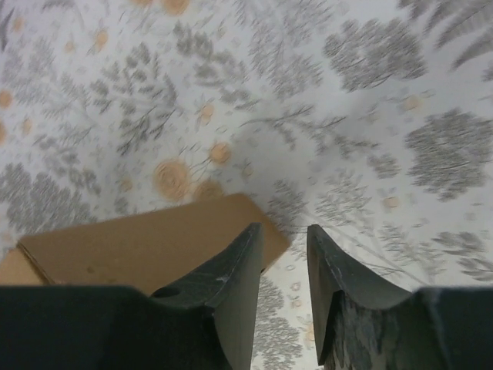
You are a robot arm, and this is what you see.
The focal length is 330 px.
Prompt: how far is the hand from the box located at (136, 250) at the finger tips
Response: Approximately 6.5 centimetres

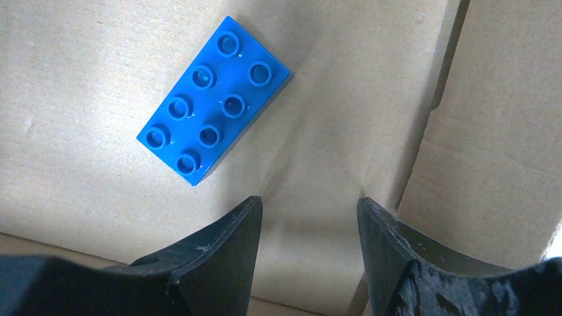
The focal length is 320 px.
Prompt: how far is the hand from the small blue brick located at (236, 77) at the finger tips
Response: Approximately 6.6 centimetres

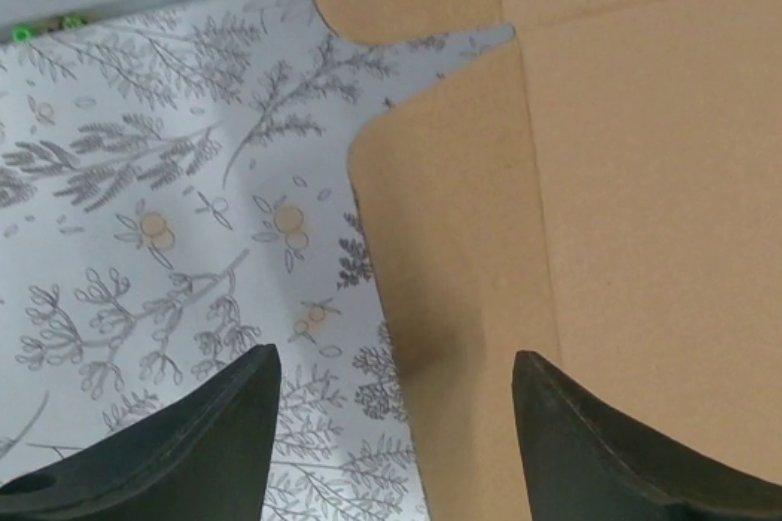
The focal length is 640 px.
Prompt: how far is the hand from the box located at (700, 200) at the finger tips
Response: Approximately 10.0 centimetres

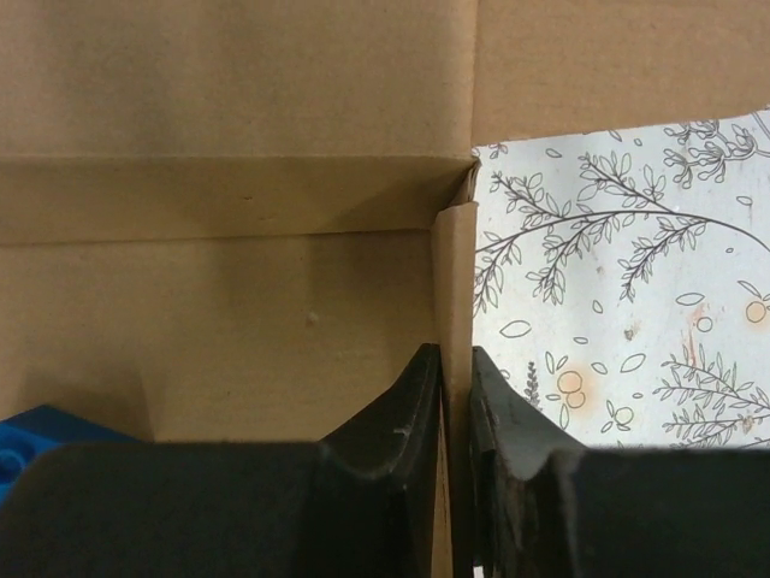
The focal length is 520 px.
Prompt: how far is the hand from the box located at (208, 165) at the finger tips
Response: Approximately 8.0 centimetres

